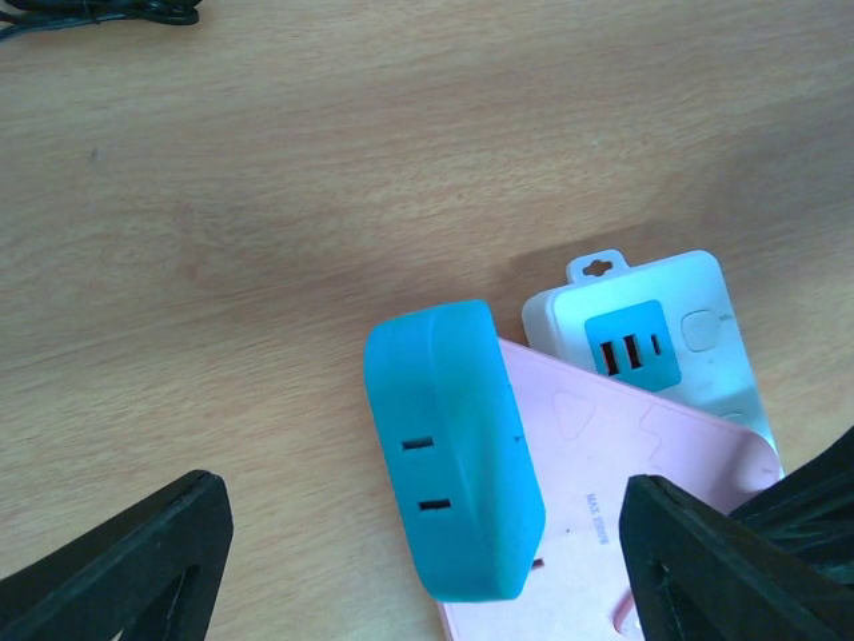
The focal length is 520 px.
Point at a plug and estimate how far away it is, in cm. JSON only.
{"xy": [441, 394], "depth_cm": 11.4}
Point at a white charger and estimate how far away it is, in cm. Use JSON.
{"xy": [654, 326], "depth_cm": 20.0}
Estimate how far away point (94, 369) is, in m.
0.190
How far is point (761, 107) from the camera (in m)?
0.258
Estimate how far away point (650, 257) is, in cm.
23.7
